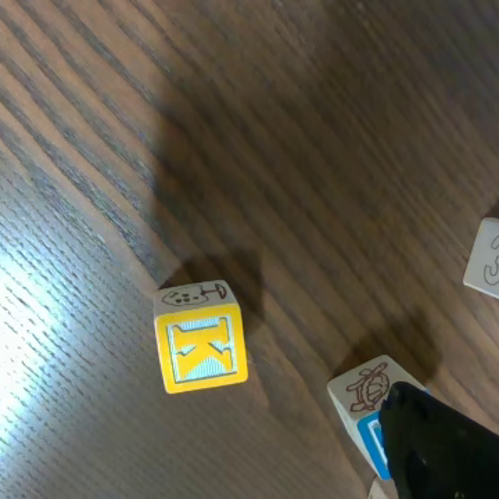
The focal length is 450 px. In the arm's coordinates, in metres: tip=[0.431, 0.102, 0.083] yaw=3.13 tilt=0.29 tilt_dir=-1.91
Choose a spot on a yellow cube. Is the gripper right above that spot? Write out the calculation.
Yellow cube: at (198, 323)
Going straight down, the gripper lands at: (165, 318)
Gap right in the image ≈ 0.012 m
Gap up in the image ≈ -0.002 m
Image right, in the arm's axes = (cos(yaw), sin(yaw)) = (cos(3.13), sin(3.13)) = (-1.000, 0.012)
Image up, in the arm's axes = (-sin(yaw), cos(yaw)) = (-0.012, -1.000)
Move = gap right * image right + gap up * image up = 0.012 * (-1.000, 0.012) + (-0.002) * (-0.012, -1.000) = (-0.012, 0.002) m
Goal = tip + move = (0.431, 0.102) + (-0.012, 0.002) = (0.419, 0.104) m
Distance to move = sqrt((-0.012)^2 + 0.002^2) = 0.012 m
Lined up (within 0.02 m)? 0.012 < 0.02, so yes
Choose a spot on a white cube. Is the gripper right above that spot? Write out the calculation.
White cube: at (358, 388)
Going straight down, the gripper lands at: (165, 318)
Gap right in the image ≈ 0.080 m
Gap up in the image ≈ -0.037 m
Image right, in the arm's axes = (cos(yaw), sin(yaw)) = (cos(3.13), sin(3.13)) = (-1.000, 0.012)
Image up, in the arm's axes = (-sin(yaw), cos(yaw)) = (-0.012, -1.000)
Move = gap right * image right + gap up * image up = 0.080 * (-1.000, 0.012) + (-0.037) * (-0.012, -1.000) = (-0.080, 0.038) m
Goal = tip + move = (0.431, 0.102) + (-0.080, 0.038) = (0.351, 0.140) m
Distance to move = sqrt((-0.080)^2 + 0.038^2) = 0.089 m
Lined up (within 0.02 m)? 0.089 >= 0.02, so no
